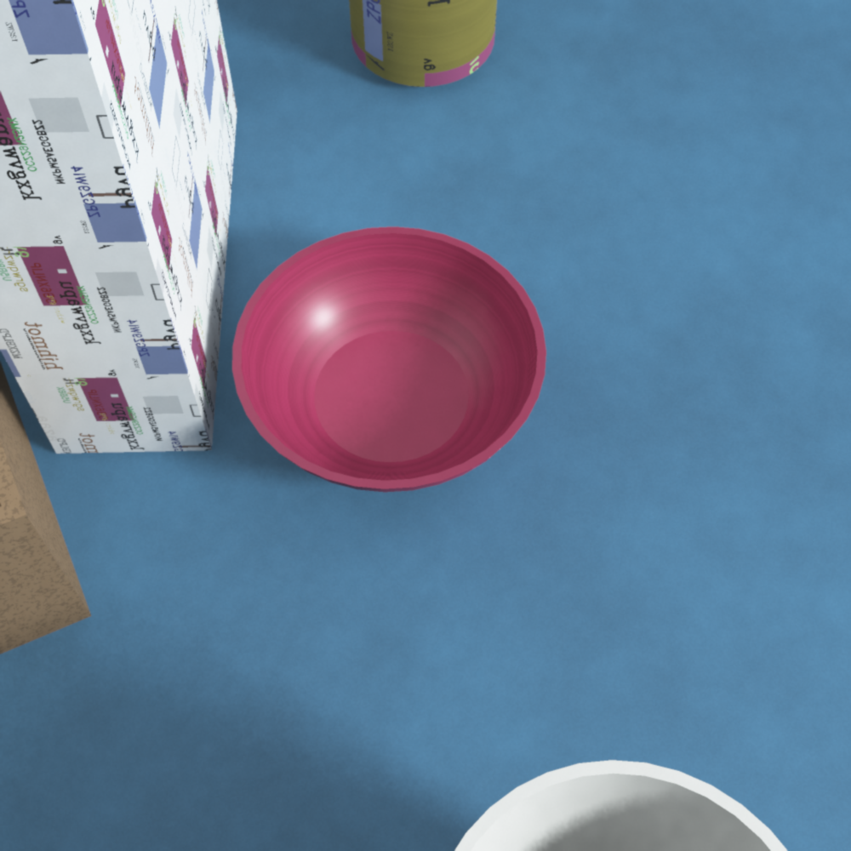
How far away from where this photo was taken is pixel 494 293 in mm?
430

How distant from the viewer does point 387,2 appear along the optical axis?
47.4 cm

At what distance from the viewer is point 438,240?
1.419 ft

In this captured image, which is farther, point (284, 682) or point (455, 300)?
point (455, 300)

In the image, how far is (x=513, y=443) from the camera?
42.8cm

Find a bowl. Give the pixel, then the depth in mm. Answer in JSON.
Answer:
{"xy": [389, 358], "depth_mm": 442}

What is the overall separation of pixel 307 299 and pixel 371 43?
12.9cm

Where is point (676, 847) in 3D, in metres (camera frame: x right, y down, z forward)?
(0.063, 0.105, 0.303)

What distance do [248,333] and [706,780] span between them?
0.207 m

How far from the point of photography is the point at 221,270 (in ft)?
1.500

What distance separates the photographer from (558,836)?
0.307m

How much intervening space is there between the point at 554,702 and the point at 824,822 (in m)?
0.087

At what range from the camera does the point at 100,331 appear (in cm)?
36.2

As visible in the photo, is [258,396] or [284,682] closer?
[284,682]

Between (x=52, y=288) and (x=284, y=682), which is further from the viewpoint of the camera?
(x=284, y=682)

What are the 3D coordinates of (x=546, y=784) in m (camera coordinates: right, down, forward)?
(0.028, 0.082, 0.279)

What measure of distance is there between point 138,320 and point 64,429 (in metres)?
0.073

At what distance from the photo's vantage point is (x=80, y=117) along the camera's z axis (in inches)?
11.28
